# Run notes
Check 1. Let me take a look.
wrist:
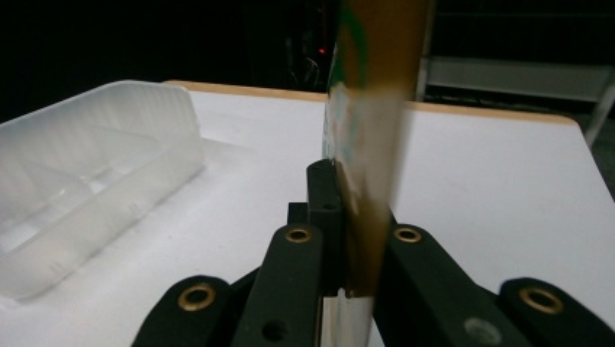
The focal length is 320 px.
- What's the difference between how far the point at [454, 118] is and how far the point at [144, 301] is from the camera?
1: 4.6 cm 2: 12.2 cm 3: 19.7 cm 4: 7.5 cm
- 3
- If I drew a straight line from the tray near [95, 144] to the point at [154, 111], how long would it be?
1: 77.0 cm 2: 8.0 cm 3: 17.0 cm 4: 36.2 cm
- 2
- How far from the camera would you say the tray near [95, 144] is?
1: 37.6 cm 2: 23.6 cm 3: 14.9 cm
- 1
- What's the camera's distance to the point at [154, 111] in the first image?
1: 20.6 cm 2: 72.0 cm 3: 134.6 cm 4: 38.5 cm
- 4
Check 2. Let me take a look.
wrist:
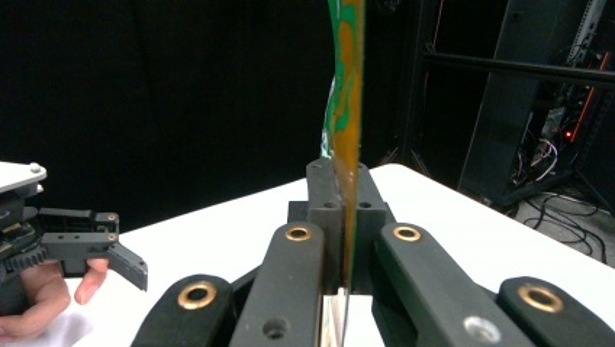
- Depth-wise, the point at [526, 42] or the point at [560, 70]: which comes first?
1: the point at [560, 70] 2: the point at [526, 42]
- 1
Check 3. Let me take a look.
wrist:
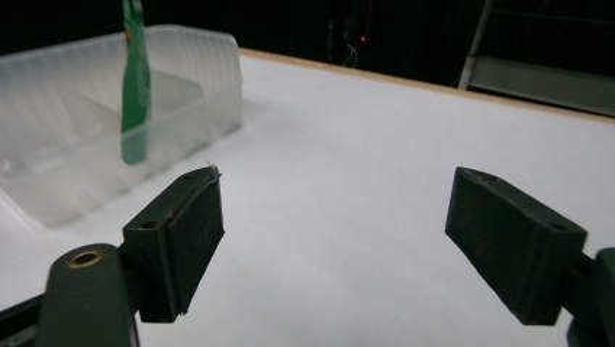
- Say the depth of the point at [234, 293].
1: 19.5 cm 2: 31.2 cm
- 1
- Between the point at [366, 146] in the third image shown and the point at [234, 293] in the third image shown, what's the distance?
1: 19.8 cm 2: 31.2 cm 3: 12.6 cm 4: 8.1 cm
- 1
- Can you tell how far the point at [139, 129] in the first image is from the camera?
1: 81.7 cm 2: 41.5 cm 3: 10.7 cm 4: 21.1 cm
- 2
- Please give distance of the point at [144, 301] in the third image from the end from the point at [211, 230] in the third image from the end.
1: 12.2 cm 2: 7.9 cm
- 2
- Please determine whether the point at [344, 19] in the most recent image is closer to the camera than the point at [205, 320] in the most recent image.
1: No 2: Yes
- 1
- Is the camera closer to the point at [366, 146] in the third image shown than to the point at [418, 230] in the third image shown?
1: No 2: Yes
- 1
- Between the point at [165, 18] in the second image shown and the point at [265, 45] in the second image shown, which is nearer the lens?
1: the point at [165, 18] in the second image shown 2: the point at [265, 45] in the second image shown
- 1
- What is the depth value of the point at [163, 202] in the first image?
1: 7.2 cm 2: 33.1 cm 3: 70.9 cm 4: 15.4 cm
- 2
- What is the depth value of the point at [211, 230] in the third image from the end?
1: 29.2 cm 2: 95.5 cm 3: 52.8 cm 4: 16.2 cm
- 1
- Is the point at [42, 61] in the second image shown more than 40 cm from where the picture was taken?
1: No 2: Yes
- 2
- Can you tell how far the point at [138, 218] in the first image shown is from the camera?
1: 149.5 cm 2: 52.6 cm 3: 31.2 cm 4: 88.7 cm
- 3
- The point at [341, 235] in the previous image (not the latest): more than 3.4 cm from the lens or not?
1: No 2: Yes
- 2
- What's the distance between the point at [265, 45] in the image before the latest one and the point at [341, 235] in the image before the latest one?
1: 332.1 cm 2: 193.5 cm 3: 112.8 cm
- 3
